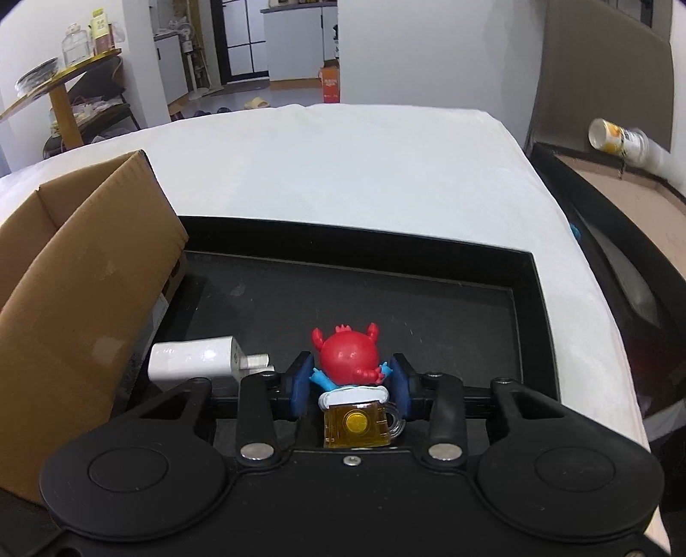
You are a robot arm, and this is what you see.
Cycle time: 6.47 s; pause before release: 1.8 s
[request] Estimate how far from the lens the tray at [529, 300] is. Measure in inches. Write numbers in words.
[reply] Six inches
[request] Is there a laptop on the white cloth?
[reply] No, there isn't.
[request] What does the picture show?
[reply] A black gripper holds a small red-headed toy figure over a black tray on a white-covered surface, with a cardboard box to the left and a room behind.
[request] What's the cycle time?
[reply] 6.47 s
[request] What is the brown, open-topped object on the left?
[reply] A cardboard box
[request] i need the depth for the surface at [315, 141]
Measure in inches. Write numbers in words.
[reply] Fourteen inches
